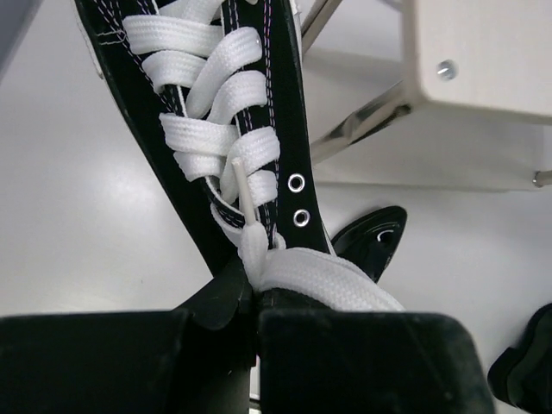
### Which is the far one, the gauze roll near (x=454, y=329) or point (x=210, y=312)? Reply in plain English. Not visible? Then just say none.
none

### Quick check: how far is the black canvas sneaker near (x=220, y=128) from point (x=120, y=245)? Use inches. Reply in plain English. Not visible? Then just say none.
The estimated distance from point (x=120, y=245) to the black canvas sneaker near (x=220, y=128) is 15.4 in.

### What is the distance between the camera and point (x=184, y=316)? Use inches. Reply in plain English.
The range from the camera to point (x=184, y=316) is 1.6 in.

